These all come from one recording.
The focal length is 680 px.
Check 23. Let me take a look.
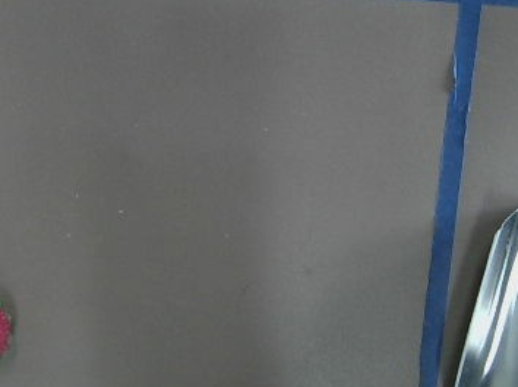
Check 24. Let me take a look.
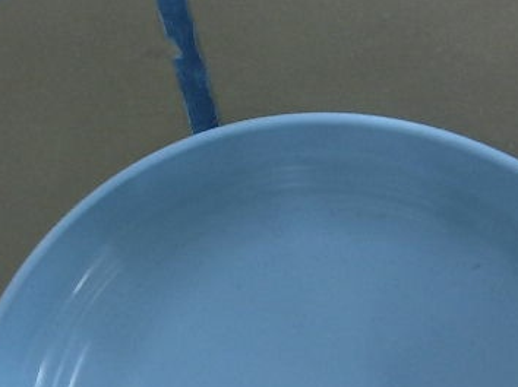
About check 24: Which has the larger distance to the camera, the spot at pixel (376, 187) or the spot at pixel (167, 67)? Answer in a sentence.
Depth comparison of the spot at pixel (376, 187) and the spot at pixel (167, 67): the farther is the spot at pixel (167, 67).

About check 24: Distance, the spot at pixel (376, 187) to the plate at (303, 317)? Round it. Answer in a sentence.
The Euclidean distance from the spot at pixel (376, 187) to the plate at (303, 317) measures 4 cm.

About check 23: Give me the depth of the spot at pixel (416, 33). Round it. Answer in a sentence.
In camera coordinates, the spot at pixel (416, 33) has a depth of 32 cm.

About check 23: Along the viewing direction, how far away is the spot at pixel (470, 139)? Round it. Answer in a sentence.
The z-distance from the camera to the spot at pixel (470, 139) is 32 cm.

